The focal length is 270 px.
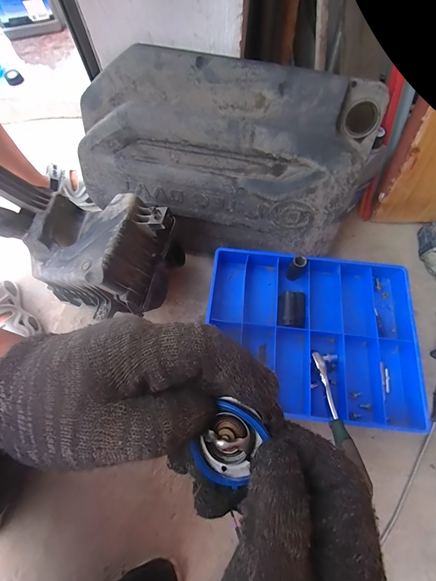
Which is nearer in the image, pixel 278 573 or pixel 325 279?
pixel 278 573

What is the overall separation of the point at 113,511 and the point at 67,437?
53.5cm

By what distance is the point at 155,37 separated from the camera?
47.3 centimetres

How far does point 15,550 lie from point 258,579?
628mm

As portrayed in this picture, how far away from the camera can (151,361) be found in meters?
0.131

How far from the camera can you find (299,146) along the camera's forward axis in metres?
0.496

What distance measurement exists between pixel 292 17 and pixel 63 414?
754 mm

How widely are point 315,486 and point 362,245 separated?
0.689 m

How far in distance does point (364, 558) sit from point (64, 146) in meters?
1.398

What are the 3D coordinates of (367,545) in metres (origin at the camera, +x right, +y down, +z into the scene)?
(0.068, 0.115, 0.124)

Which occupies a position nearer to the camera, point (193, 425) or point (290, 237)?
point (193, 425)

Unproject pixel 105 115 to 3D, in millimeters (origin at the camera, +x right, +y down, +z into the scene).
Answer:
(-220, -341, 532)

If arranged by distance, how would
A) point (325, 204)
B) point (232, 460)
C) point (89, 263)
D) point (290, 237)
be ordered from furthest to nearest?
point (290, 237)
point (325, 204)
point (89, 263)
point (232, 460)

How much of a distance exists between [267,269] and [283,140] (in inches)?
11.39

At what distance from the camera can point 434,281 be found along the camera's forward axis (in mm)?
672

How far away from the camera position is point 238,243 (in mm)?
657

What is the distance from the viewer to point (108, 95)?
506 mm

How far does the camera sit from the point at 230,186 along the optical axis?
0.550m

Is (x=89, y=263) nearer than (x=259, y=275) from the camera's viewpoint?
Yes

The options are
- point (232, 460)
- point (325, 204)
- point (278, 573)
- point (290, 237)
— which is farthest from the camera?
point (290, 237)

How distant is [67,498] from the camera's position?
0.516 meters

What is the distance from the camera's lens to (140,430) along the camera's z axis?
12.9 cm

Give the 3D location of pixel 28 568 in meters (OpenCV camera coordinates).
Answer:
(-0.329, 0.482, 0.474)
